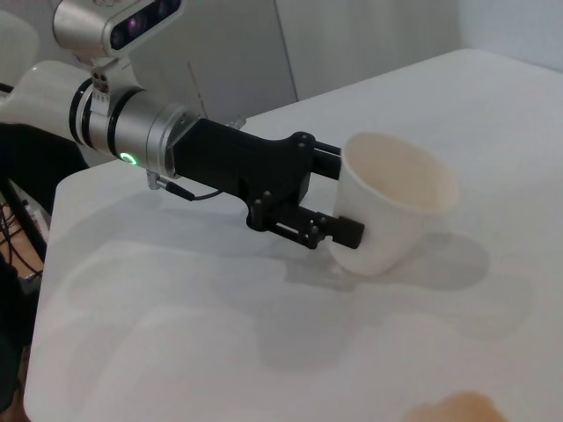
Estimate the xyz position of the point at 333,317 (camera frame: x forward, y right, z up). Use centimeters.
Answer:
(36.0, 3.1, -7.1)

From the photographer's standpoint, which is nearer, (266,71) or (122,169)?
(122,169)

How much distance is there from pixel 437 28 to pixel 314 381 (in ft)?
3.399

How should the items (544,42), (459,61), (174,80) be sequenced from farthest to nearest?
(174,80)
(459,61)
(544,42)

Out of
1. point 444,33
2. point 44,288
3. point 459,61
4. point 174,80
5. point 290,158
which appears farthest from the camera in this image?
point 174,80

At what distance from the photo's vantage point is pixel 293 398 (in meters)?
0.311

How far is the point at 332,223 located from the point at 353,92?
0.406 m

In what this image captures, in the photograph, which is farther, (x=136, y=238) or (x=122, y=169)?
(x=122, y=169)

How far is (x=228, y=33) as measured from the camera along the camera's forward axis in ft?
6.356

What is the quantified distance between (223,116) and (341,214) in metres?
1.827

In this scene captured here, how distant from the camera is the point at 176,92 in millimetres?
2017

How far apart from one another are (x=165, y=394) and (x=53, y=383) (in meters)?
0.086

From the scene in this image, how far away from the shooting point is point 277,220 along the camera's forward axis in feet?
1.144

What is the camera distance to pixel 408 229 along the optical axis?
1.123 feet

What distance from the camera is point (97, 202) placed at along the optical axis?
582 millimetres

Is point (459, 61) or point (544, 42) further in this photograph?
point (459, 61)

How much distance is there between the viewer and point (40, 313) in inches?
16.98

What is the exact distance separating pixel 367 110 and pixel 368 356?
0.393 metres

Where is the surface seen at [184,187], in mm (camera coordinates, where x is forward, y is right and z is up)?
(570, -110, 26)

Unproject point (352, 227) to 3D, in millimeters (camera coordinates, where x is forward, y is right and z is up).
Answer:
(345, 42, -10)

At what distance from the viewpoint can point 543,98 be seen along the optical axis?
583mm

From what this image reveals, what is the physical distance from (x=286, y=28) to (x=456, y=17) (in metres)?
1.283

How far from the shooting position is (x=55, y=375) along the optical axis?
367mm
